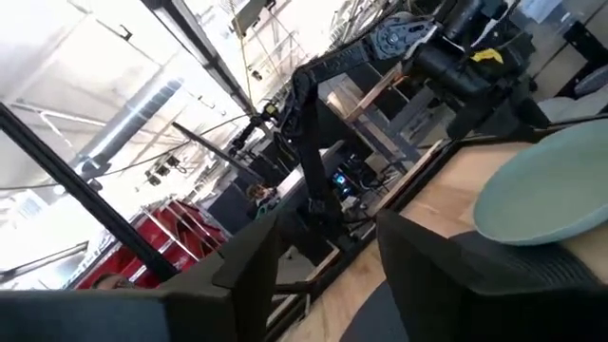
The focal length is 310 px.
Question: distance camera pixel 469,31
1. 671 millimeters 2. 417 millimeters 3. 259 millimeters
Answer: 2. 417 millimeters

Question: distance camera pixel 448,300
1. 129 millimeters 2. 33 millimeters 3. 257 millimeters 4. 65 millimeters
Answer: 4. 65 millimeters

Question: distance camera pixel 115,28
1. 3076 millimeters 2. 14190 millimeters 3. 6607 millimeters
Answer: 1. 3076 millimeters

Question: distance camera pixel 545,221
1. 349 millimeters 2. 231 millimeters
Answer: 1. 349 millimeters

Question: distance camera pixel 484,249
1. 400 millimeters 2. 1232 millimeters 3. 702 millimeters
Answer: 1. 400 millimeters

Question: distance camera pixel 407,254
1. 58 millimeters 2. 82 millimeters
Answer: 2. 82 millimeters

